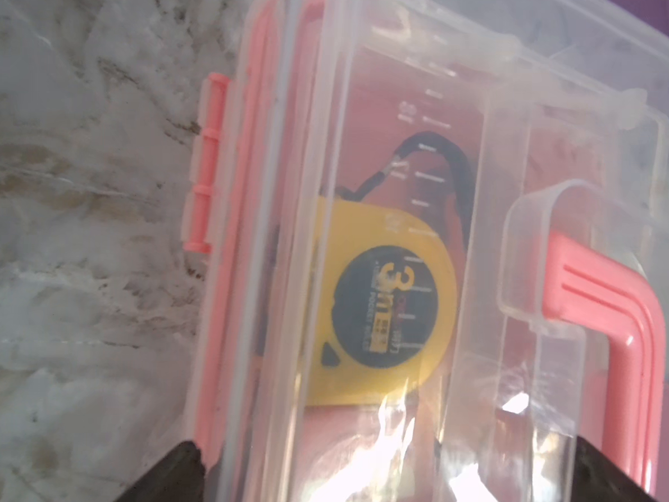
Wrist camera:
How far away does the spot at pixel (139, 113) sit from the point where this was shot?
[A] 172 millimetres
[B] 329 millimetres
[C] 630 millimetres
A
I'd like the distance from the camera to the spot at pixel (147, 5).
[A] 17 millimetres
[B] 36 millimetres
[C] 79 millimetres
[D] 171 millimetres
D
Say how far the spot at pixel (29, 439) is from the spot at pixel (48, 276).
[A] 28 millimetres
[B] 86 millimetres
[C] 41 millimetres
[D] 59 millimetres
D
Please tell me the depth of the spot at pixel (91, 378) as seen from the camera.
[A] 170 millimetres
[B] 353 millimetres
A
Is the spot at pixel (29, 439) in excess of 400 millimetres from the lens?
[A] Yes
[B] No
B
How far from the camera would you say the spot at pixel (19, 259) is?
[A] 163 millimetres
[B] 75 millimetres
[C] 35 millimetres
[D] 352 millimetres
A
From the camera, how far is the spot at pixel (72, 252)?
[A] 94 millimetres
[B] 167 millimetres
B
